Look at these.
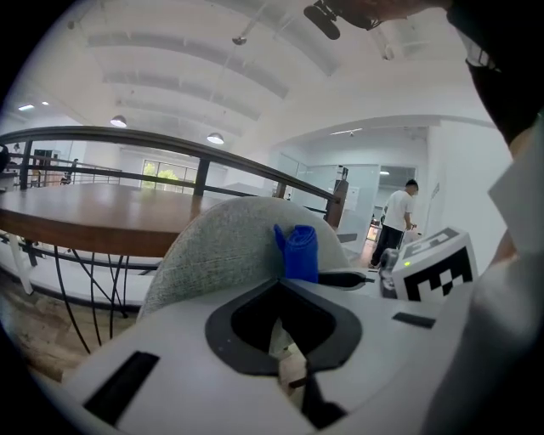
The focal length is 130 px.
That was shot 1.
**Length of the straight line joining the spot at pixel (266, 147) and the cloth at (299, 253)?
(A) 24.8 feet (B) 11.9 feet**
(B)

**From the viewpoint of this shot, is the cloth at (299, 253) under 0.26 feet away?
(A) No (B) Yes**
(A)

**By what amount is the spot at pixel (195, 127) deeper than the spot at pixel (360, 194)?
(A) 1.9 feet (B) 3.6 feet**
(B)

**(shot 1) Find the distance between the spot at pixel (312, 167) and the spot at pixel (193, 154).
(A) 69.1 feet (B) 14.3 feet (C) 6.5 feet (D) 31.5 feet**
(B)

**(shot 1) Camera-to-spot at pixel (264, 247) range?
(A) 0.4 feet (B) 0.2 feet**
(A)

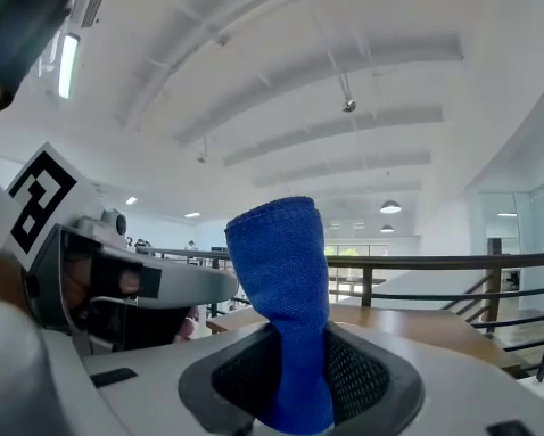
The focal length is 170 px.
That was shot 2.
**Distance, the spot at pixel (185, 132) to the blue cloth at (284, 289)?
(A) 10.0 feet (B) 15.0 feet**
(B)

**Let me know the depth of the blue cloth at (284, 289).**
0.3 feet

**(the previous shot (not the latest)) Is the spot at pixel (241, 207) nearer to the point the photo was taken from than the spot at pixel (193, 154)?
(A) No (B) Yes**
(B)

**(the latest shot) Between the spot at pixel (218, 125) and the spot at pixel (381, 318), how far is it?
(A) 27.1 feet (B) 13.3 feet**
(B)

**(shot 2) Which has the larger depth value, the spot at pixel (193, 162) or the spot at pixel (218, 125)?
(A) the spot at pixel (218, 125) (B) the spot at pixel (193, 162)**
(B)

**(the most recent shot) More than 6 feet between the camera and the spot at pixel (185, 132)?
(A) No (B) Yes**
(B)

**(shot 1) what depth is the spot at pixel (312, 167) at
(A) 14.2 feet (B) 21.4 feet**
(A)

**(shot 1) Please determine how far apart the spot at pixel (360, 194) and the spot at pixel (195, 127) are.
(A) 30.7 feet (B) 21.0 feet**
(B)

